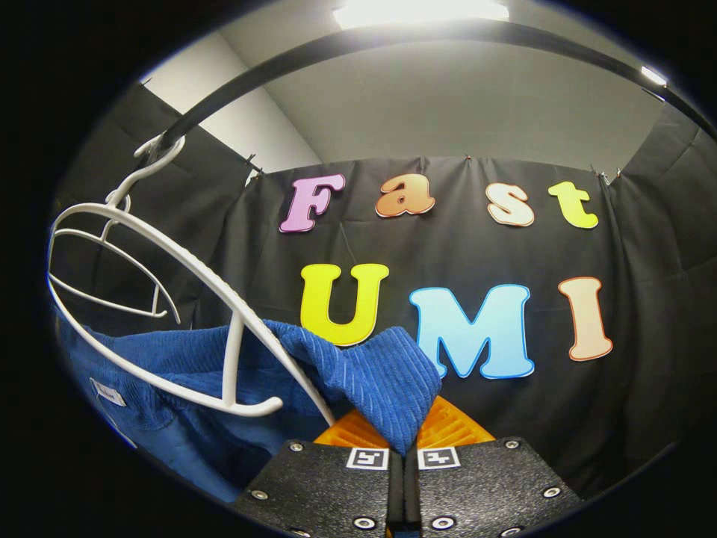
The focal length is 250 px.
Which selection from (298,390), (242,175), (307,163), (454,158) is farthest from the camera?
(307,163)

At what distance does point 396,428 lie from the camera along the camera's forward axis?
0.09 metres

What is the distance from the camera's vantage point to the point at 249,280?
3.410 feet

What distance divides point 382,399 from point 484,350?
59.9cm

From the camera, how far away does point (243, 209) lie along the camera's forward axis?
1.25 m

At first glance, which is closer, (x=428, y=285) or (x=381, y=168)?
(x=428, y=285)

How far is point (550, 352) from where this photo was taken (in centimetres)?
47.8

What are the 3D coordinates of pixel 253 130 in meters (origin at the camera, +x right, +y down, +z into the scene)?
(-1.180, -1.606, 1.925)

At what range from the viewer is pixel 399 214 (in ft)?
2.93

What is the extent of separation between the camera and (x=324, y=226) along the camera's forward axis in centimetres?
99.9

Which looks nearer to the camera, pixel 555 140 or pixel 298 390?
pixel 298 390

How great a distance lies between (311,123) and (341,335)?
303.6 centimetres

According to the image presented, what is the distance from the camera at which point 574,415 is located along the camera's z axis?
346 millimetres

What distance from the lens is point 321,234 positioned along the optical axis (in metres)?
0.99

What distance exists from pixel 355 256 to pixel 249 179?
1220 millimetres

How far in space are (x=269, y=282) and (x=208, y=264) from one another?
511 mm

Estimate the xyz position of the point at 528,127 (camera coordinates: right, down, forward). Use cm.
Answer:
(169.1, -177.2, 163.0)
